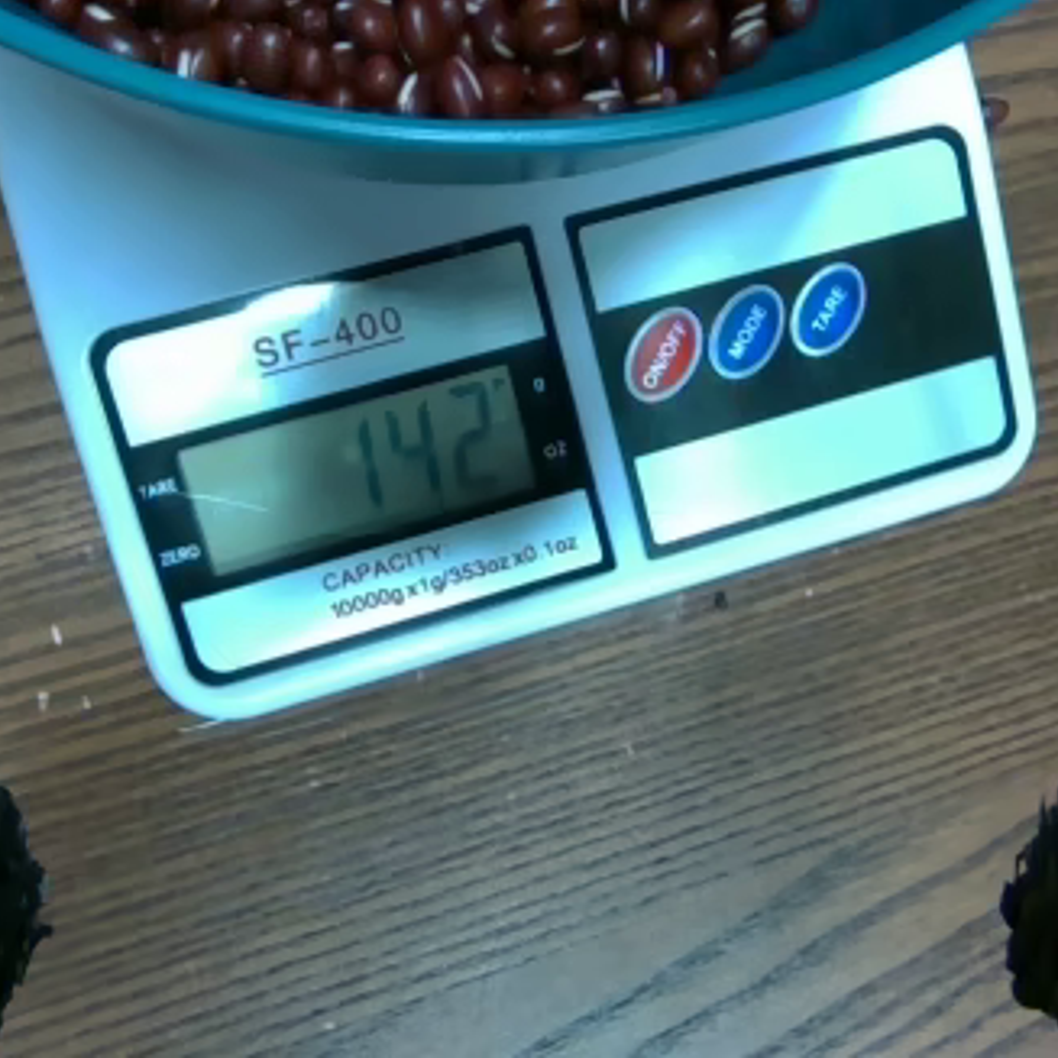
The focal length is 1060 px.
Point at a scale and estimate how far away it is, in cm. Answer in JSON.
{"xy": [464, 409], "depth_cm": 16.3}
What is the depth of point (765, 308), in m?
0.169
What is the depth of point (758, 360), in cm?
17.0
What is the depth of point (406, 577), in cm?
16.5
